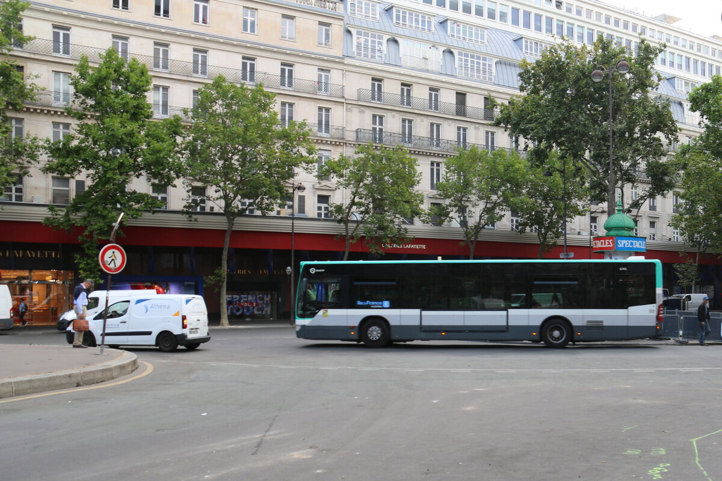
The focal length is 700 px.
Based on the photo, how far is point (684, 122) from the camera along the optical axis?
2542 inches

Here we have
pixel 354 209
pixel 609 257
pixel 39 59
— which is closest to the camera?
pixel 609 257

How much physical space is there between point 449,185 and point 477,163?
8.24 ft

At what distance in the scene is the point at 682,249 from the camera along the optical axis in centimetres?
5850

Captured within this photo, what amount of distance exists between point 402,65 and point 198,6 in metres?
14.9

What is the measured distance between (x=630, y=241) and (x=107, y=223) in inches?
969

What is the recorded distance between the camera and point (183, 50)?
4175 centimetres

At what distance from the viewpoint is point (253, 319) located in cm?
4488

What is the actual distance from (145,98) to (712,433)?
108 ft

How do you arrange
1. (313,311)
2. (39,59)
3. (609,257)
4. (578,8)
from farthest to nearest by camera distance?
(578,8) → (39,59) → (609,257) → (313,311)

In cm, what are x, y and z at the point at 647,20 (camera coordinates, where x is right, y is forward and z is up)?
(2802, 6881, 2159)

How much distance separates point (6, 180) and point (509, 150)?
34.3 meters

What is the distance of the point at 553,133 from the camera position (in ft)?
123

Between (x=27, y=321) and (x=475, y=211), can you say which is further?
(x=475, y=211)

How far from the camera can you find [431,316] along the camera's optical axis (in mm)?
22047

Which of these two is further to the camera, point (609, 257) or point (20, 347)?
point (609, 257)

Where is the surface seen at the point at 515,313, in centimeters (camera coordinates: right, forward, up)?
(481, 2183, -227)

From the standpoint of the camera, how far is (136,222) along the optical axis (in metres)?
38.8

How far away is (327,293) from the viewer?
2262cm

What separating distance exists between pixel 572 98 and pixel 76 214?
26.9 metres

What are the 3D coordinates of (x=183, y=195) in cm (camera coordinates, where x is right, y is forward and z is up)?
(-1045, 4128, 263)

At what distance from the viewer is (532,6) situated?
60.9 m

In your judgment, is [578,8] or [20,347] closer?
[20,347]
